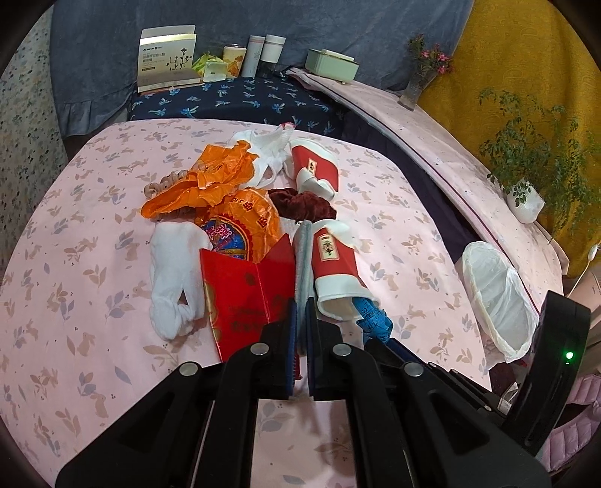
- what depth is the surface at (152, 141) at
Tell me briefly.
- 12.1 in, roughly.
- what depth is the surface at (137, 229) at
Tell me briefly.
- 8.2 in, roughly.
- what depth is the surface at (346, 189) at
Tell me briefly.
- 13.8 in, roughly.
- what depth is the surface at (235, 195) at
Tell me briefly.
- 8.2 in, roughly.
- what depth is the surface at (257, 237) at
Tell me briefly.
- 8.3 in, roughly.
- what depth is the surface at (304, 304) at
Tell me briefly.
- 4.6 in, roughly.
